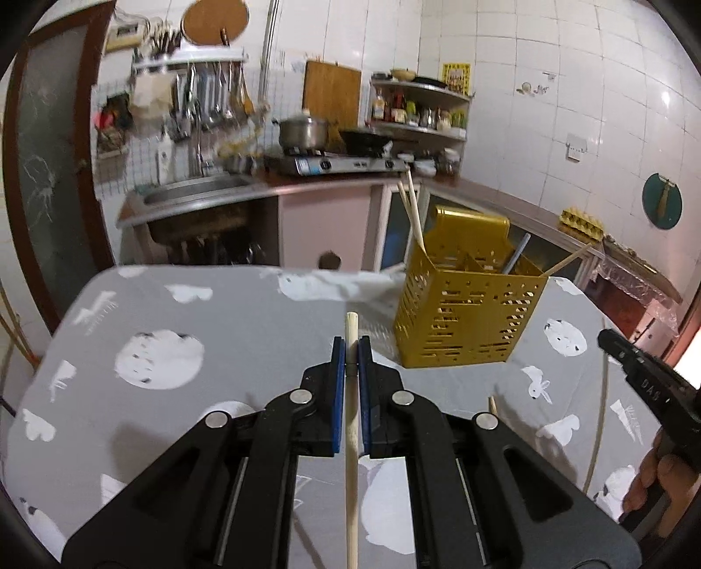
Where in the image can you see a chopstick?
(352, 438)

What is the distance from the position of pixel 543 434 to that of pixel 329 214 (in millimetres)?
1176

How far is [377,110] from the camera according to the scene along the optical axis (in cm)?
165.2

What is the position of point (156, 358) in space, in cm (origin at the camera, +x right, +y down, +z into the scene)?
(-22.2, 9.2, 24.2)

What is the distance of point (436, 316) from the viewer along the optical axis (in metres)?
0.256

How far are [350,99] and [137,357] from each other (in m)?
1.824

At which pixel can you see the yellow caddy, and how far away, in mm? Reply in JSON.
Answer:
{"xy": [465, 315], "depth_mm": 257}

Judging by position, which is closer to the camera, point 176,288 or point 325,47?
point 176,288

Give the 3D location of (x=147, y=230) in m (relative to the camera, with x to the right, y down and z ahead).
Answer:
(-0.750, -0.177, 0.786)

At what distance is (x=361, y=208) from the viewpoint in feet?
4.467

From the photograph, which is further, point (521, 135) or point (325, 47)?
point (521, 135)

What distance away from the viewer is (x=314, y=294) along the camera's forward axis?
38.2cm

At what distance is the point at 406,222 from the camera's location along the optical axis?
158.6 centimetres

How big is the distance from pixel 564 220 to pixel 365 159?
45.10 inches

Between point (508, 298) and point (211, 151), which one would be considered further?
point (211, 151)

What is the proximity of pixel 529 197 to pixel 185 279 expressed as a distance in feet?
6.302

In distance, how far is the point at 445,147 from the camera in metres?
1.834

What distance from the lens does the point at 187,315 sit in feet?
1.020

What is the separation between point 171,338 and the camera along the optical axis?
0.893 ft
